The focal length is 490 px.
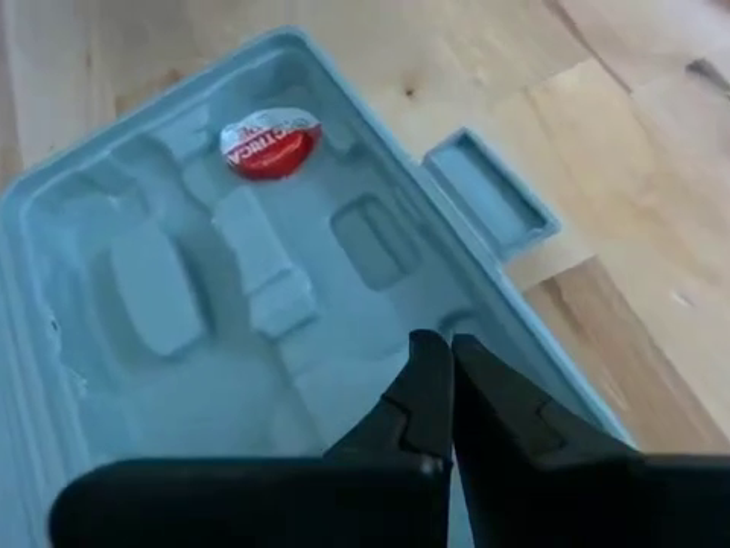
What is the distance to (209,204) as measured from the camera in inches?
6.83

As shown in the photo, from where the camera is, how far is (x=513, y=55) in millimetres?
185

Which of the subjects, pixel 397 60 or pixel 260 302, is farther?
pixel 397 60

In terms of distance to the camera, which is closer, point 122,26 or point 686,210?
point 686,210

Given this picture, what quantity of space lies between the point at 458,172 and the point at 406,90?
71 mm

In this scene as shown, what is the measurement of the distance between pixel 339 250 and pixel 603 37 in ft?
0.429

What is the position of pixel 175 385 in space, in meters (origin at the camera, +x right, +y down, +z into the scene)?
(-0.056, 0.034, 0.153)

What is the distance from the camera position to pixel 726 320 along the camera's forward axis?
0.128 meters

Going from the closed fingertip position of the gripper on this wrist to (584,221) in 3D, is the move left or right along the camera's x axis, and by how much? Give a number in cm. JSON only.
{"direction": "right", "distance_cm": 4.9}

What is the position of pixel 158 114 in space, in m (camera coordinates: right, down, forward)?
(-0.071, -0.055, 0.178)

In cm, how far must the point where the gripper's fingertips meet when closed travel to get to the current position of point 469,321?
2.4

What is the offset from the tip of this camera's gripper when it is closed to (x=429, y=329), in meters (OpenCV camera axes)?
(-0.002, -0.004, 0.026)

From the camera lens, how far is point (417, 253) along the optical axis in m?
0.143

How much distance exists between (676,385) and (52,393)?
172 millimetres

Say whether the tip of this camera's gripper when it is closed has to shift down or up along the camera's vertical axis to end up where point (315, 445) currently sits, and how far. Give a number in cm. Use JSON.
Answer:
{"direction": "down", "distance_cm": 2.6}

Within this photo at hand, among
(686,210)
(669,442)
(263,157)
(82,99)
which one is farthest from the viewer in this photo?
(82,99)

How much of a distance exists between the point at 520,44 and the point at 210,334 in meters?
0.155

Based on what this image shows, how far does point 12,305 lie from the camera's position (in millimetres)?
157

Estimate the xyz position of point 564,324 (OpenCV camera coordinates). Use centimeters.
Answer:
(5.8, 1.5, 13.9)

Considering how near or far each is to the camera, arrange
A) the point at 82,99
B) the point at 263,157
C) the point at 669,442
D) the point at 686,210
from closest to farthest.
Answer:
the point at 669,442 < the point at 686,210 < the point at 263,157 < the point at 82,99

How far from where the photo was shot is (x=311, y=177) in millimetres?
168

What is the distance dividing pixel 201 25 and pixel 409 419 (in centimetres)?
22.9

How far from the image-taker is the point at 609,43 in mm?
177

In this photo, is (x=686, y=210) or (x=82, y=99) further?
(x=82, y=99)

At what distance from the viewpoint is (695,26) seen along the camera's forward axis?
0.171 m

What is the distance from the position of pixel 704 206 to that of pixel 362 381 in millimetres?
116

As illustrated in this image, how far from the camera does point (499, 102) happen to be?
17.7 cm
